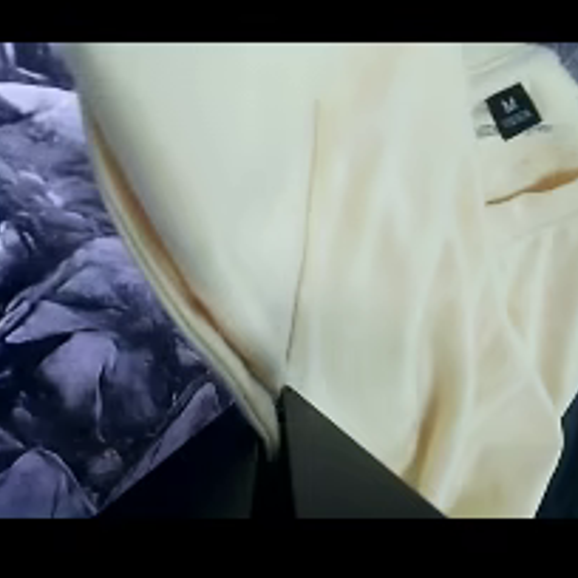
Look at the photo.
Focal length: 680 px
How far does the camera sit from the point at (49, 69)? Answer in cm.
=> 15.0 centimetres
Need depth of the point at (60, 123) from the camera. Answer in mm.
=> 157 millimetres
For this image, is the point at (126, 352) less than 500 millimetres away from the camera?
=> Yes
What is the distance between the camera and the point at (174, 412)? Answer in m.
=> 0.218 metres
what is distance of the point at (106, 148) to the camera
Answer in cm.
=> 16.8 centimetres
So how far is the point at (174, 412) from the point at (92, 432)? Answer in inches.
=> 1.2 inches
